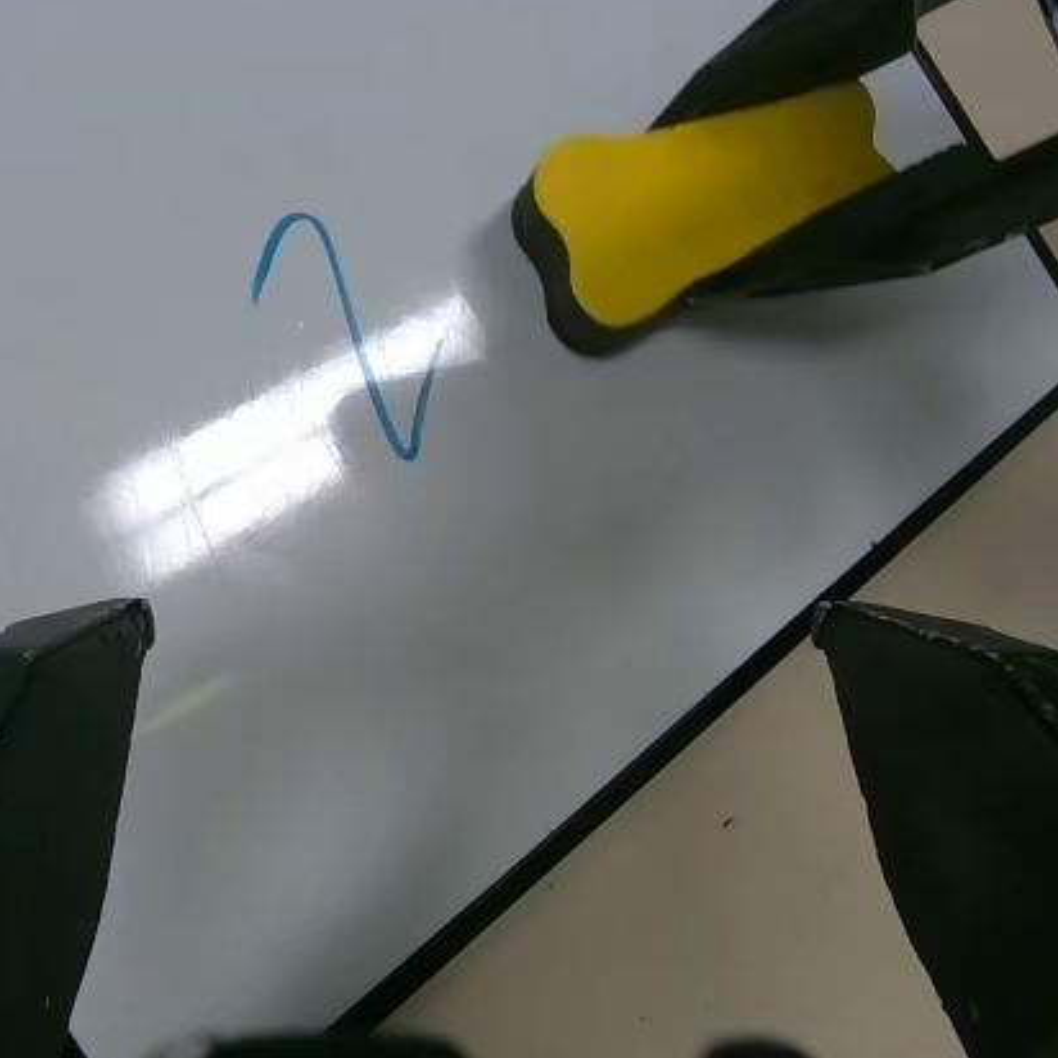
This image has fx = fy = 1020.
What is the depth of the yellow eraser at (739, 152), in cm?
18.5
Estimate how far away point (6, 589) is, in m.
0.146
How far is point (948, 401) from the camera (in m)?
0.228
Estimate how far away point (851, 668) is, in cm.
10.0
